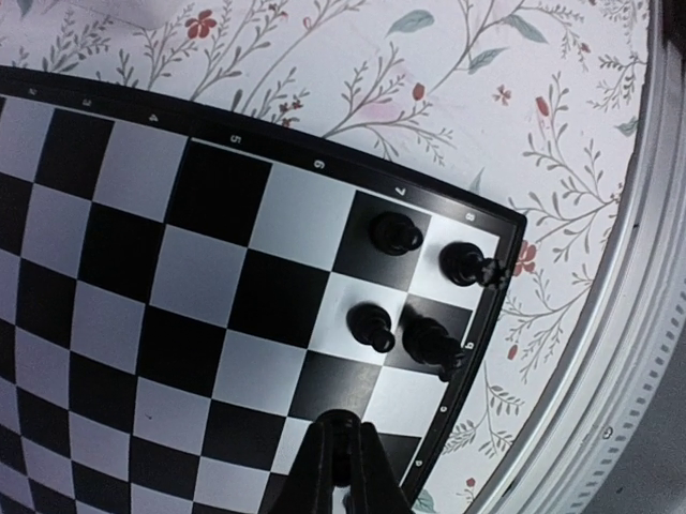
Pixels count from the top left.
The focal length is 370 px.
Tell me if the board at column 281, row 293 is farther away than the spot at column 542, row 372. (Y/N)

N.

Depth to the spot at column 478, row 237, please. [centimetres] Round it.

About 14 cm.

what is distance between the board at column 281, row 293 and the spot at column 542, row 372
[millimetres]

About 152 mm.

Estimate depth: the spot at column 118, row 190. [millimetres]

About 118 mm.

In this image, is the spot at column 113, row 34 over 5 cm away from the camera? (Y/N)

Y.

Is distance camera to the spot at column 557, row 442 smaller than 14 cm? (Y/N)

N.

